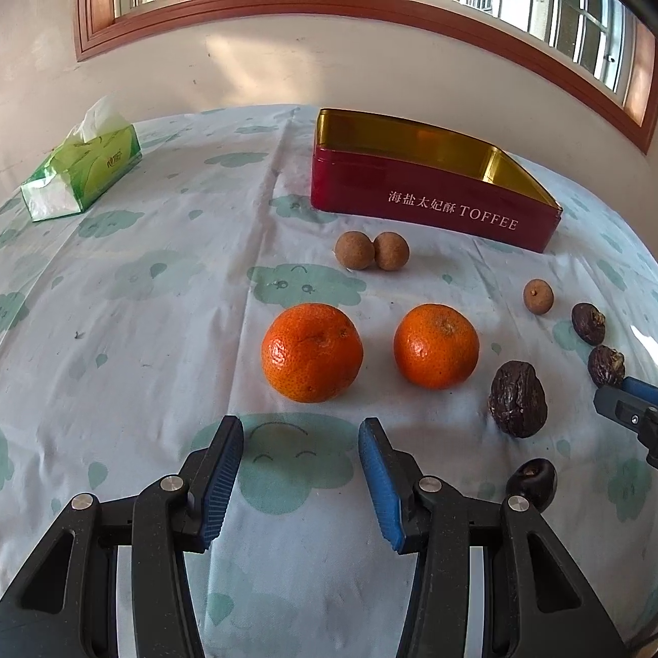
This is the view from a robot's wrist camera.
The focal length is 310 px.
the orange at x=313, y=345 physical width:
4.1 cm
which nearer the orange at x=313, y=345 or the green tissue pack at x=101, y=149:
The orange
